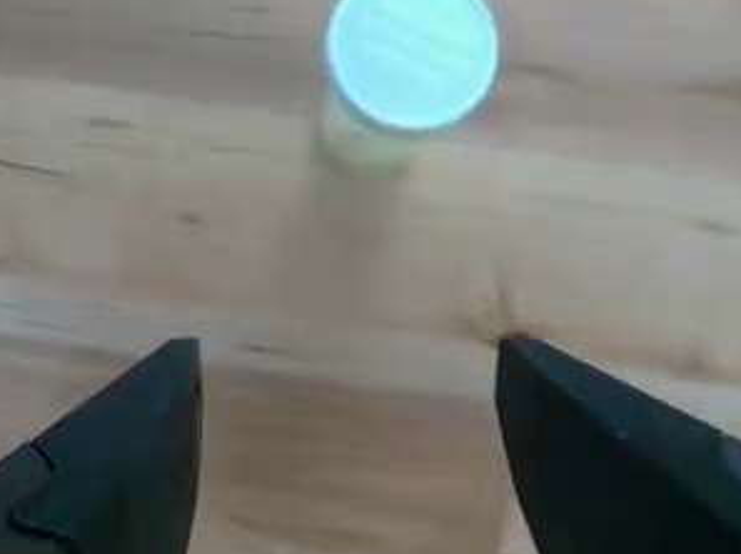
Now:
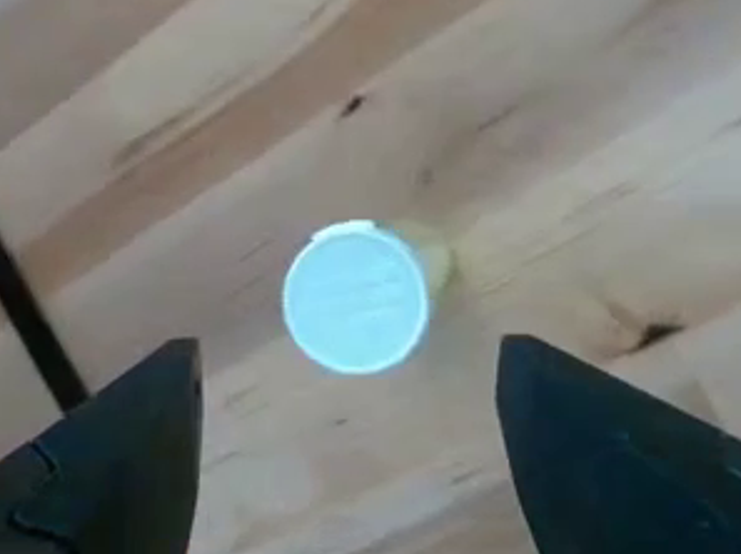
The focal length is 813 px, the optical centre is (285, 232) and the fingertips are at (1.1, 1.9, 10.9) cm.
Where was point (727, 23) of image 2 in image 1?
out of view
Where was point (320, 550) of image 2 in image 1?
[70, 325]
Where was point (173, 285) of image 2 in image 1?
out of view
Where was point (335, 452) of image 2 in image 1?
[162, 244]
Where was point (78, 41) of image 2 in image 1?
out of view
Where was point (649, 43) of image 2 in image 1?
[689, 113]
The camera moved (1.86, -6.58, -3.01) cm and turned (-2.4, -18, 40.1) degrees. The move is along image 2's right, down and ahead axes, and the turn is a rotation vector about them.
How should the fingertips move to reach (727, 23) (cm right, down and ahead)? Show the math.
Same point in image 1: out of view, so can't triangulate
Depth by eye ≈ 18.1 cm
Right of the camera = (x − centre x) × depth ÷ focal length = (727 − 285) × 18.1 ÷ 813 = 9.8 cm
Down from the camera = (y − centre y) × depth ÷ focal length = (23 − 232) × 18.1 ÷ 813 = -4.7 cm
Offset = (right, down, depth) − fingertips = (9.8, -4.7, 18.1) − (1.1, 1.9, 10.9) = (8.7, -6.6, 7.2) cm
If I closed now, would that point be between the fingertips? no
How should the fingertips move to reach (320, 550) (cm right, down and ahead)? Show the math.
Same point in image 1: (70, 325)
Lens distortion: small
With the camera's turn undone = (70, 325) rotated by (2.4, 18, -40.1) degrees = (406, 320)
Parallax in y = 320 − 550 = -230 px
Pixels from centre = 320 − 232 = 88 px
Depth = (focal length × move down − pixels from centre × move ahead) ÷ parallax = (813 × (-6.58) − 88 × (-3.01)) ÷ (-230) = (-5349.54 − (-264.88)) ÷ (-230) = -5084.66 ÷ (-230) = 22.1 cm
Right of the camera = (x − centre x) × depth ÷ focal length = (320 − 285) × 22.1 ÷ 813 = 1.0 cm
Down from the camera = (y − centre y) × depth ÷ focal length = (550 − 232) × 22.1 ÷ 813 = 8.6 cm
Offset = (right, down, depth) − fingertips = (1.0, 8.6, 22.1) − (1.1, 1.9, 10.9) = (-0.1, 6.7, 11.2) cm
If I closed now, would that point be between the fingertips? no
